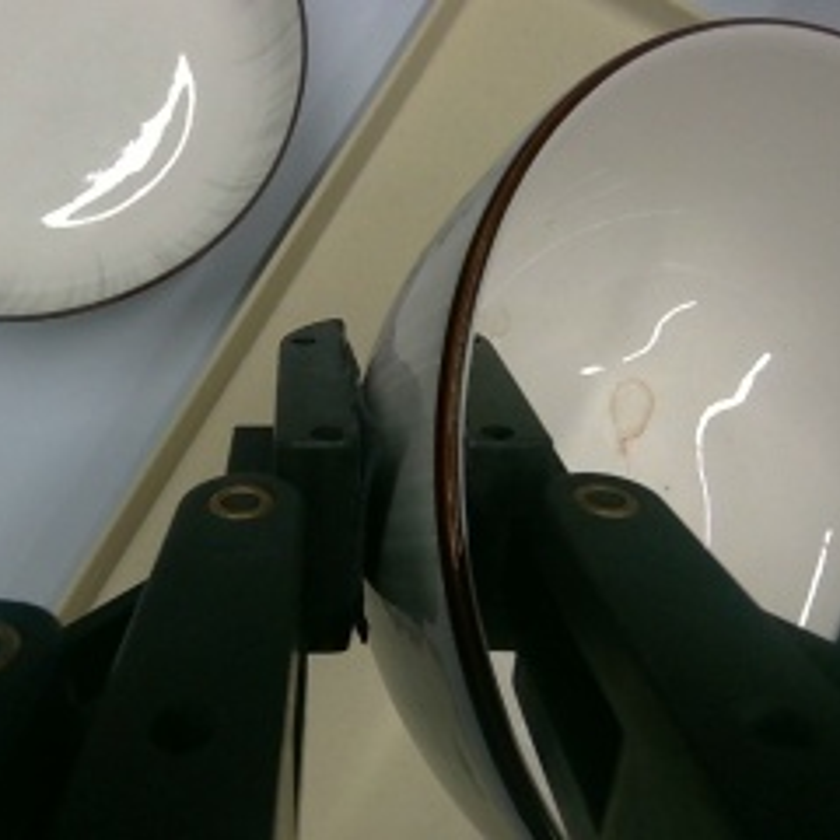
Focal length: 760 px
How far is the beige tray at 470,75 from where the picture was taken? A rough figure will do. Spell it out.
eleven inches

